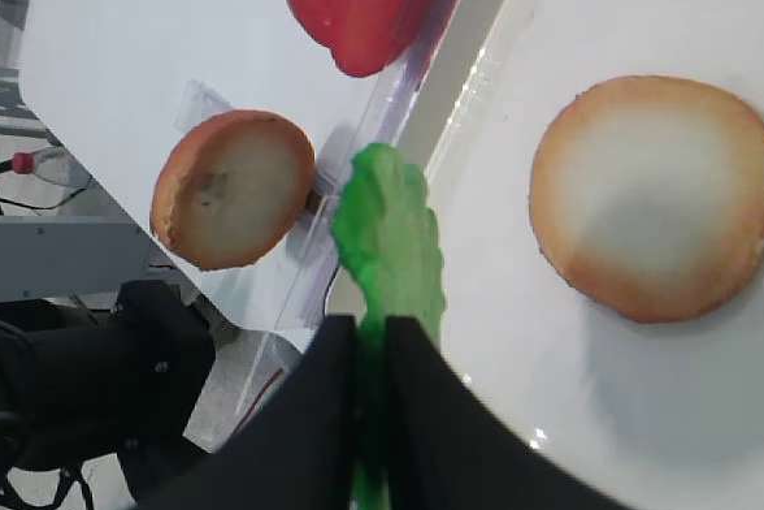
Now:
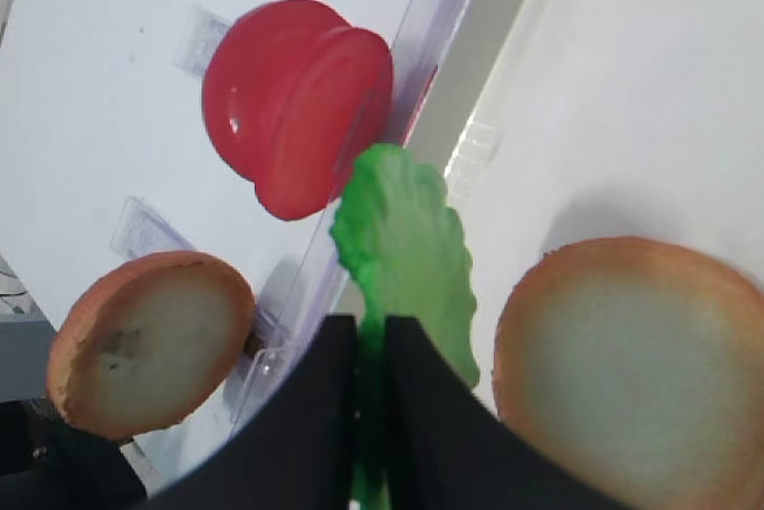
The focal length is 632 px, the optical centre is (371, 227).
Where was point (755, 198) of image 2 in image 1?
[756, 39]
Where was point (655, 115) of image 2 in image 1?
out of view
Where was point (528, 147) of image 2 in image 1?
[564, 9]
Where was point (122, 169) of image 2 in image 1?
[181, 56]
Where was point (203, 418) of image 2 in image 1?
[267, 268]
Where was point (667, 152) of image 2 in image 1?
[685, 6]
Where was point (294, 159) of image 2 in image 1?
[363, 18]
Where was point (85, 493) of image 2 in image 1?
[161, 338]
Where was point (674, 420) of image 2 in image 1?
[679, 217]
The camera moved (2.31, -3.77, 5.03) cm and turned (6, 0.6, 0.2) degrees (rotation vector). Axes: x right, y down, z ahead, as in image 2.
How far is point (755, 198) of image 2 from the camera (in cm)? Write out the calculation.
In image 1: (756, 39)
Lens distortion: small
Corrected for the turn = (756, 39) rotated by (-6, -0.6, -0.2) degrees = (737, 109)
Parallax in y = 109 - 198 = -89 px
Pixels from centre = 109 - 227 = -118 px
Depth = (focal length * move down - pixels from centre * move ahead) / parallax = (632 * (-3.77) - (-118) * 5.03) / (-89) = (-2382.64 - (-593.54)) / (-89) = -1789.1 / (-89) = 20.1 cm
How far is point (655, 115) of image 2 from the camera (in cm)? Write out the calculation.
In image 1: out of view, so can't triangulate
Estimated depth ≈ 22.8 cm
